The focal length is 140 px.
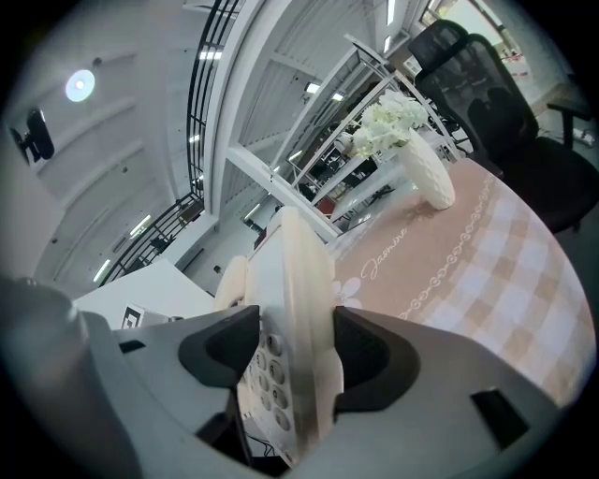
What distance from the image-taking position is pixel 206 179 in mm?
2525

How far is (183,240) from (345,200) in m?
3.953

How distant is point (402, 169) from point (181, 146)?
23.655 feet

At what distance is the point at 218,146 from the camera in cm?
189.0

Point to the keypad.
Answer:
[267,374]

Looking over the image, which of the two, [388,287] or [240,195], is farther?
[240,195]

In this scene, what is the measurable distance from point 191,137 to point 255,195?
10.236ft

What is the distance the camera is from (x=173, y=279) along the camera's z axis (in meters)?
1.708

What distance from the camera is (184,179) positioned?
5711 mm

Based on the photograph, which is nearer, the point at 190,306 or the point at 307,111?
the point at 307,111

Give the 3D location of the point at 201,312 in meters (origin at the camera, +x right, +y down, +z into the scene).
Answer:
(-1.447, 1.135, 1.739)

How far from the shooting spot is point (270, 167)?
1966 mm

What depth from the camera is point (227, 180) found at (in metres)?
2.701

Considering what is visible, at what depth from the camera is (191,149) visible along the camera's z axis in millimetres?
2592

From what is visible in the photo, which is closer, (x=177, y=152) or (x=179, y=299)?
(x=179, y=299)

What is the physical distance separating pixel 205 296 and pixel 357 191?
9.387 ft

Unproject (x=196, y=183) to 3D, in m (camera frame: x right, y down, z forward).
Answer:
(-2.966, -1.584, 3.453)

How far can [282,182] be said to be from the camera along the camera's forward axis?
2089 mm
